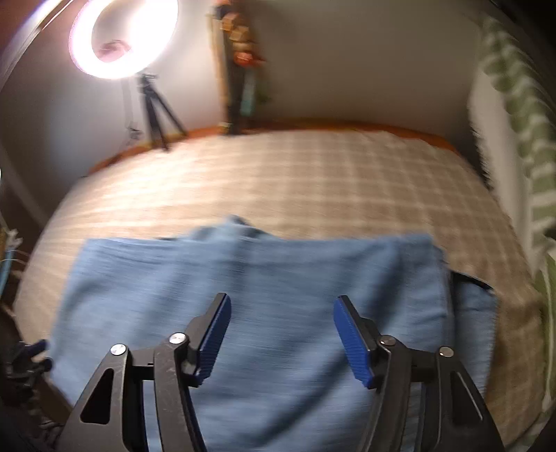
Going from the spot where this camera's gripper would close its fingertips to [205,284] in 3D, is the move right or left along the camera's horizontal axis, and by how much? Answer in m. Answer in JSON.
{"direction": "left", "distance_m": 0.065}

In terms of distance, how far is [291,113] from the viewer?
1.371 feet

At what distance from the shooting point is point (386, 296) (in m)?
0.14

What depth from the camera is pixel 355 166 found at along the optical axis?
0.967 ft

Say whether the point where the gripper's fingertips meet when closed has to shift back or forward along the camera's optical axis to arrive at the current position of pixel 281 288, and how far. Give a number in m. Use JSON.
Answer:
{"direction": "forward", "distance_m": 0.032}

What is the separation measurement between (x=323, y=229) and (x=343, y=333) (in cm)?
15.0

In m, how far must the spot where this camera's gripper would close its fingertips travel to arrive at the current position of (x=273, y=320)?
0.03

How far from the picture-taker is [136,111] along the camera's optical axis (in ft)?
1.25

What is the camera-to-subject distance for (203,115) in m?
0.43

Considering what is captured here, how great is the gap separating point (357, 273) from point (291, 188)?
0.16m

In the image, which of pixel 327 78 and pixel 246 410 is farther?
pixel 327 78

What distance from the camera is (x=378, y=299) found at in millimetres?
139

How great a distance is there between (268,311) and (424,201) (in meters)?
0.25

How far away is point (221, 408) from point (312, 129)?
43.8 cm

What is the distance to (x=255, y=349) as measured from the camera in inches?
5.42

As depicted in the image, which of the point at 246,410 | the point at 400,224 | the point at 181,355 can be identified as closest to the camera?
the point at 181,355

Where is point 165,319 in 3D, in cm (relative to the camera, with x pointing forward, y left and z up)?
(15.9, 10.1, -7.2)

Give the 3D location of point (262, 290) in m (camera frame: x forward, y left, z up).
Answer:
(0.163, 0.014, -0.042)

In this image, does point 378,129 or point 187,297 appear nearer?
point 187,297

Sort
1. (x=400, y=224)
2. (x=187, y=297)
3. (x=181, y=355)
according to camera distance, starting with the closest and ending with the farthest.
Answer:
1. (x=181, y=355)
2. (x=187, y=297)
3. (x=400, y=224)

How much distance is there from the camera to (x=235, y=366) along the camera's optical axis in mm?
132

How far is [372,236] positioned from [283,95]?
358mm

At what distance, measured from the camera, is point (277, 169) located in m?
0.30

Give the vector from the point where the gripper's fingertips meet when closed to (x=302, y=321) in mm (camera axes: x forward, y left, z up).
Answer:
(16, -15, -24)

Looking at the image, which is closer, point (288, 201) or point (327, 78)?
point (288, 201)

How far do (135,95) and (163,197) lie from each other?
1.085 ft

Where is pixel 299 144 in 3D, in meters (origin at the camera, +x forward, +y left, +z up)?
(0.344, -0.032, 0.159)
